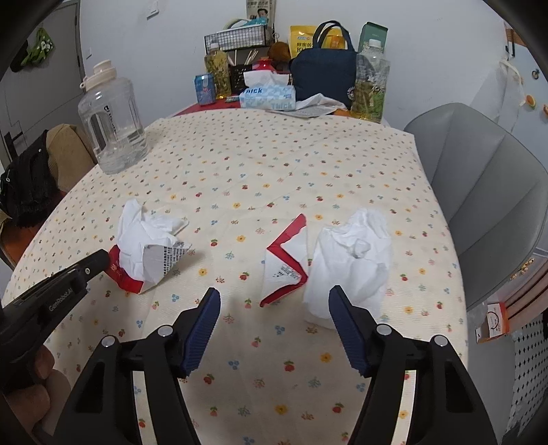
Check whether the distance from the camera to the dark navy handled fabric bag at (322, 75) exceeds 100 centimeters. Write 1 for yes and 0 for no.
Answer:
0
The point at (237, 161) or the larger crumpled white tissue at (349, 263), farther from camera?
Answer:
point at (237, 161)
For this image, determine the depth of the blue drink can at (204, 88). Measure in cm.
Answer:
52.6
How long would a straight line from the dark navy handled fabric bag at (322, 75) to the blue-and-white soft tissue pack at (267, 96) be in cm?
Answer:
18.2
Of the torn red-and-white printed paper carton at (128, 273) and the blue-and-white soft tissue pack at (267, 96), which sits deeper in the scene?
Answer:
blue-and-white soft tissue pack
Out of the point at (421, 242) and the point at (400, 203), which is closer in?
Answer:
point at (421, 242)
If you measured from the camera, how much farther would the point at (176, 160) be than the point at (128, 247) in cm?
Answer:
14.2
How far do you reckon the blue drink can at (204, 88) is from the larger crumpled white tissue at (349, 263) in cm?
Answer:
67.2
